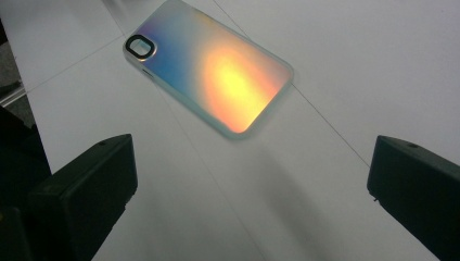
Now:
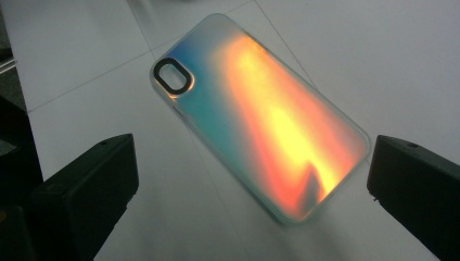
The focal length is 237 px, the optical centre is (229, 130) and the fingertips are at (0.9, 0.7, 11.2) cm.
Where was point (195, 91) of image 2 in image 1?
[158, 54]
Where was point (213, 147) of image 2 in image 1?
[174, 92]
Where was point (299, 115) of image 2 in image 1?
[237, 58]
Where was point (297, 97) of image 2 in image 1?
[236, 46]
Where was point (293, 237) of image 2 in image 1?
[241, 149]
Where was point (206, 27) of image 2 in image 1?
[165, 9]
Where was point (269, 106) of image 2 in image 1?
[214, 55]
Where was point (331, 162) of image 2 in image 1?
[263, 88]
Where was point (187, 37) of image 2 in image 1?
[150, 18]
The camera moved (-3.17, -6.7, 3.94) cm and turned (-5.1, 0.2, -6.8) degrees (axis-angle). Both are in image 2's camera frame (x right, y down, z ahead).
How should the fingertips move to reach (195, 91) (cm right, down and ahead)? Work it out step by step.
In image 1: (158, 54)
Lens distortion: small
Without the rotation = (158, 54) rotated by (5.1, -0.2, 6.8) degrees = (166, 22)
Disparity in y = 22 − 91 = -69 px
Pixels from centre = 22 − 130 = -108 px
Depth = (focal length × move down − pixels from centre × move ahead) ÷ disparity = (237 × (-6.7) − (-108) × 3.94) ÷ (-69) = (-1587.9 − (-425.52)) ÷ (-69) = -1162.38 ÷ (-69) = 16.8 cm
Right of the camera = (x − centre x) × depth ÷ focal length = (195 − 229) × 16.8 ÷ 237 = -2.4 cm
Down from the camera = (y − centre y) × depth ÷ focal length = (91 − 130) × 16.8 ÷ 237 = -2.8 cm
Offset = (right, down, depth) − fingertips = (-2.4, -2.8, 16.8) − (0.9, 0.7, 11.2) = (-3.3, -3.5, 5.6) cm
Between the fingers? no
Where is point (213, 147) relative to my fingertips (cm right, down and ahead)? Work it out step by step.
In image 1: (174, 92)
Lens distortion: small
Without the rotation = (174, 92) rotated by (5.1, -0.2, 6.8) degrees = (178, 64)
Disparity in y = 64 − 147 = -83 px
Pixels from centre = 64 − 130 = -66 px
Depth = (focal length × move down − pixels from centre × move ahead) ÷ disparity = (237 × (-6.7) − (-66) × 3.94) ÷ (-83) = (-1587.9 − (-260.04)) ÷ (-83) = -1327.86 ÷ (-83) = 16.0 cm
Right of the camera = (x − centre x) × depth ÷ focal length = (213 − 229) × 16.0 ÷ 237 = -1.1 cm
Down from the camera = (y − centre y) × depth ÷ focal length = (147 − 130) × 16.0 ÷ 237 = 1.1 cm
Offset = (right, down, depth) − fingertips = (-1.1, 1.1, 16.0) − (0.9, 0.7, 11.2) = (-2.0, 0.4, 4.8) cm
Between the fingers? no
